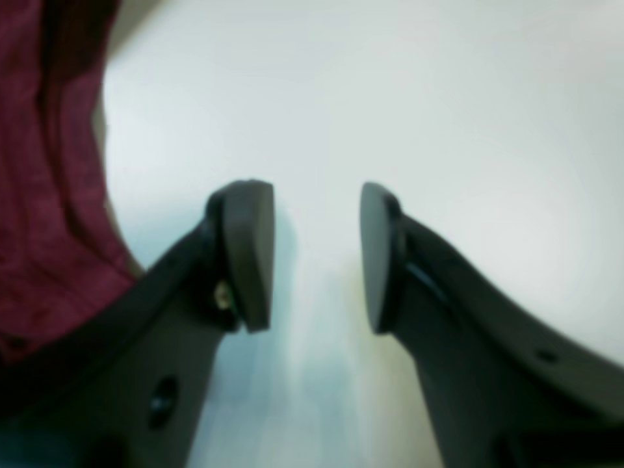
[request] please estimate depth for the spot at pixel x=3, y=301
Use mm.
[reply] 158 mm
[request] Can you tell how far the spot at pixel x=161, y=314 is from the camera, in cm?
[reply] 6.7 cm
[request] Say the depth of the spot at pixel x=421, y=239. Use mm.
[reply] 85 mm
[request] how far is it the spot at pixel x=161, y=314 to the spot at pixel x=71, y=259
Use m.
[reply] 0.124 m
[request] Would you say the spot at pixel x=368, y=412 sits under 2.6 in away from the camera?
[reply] nope
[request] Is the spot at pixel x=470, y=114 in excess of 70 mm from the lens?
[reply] yep
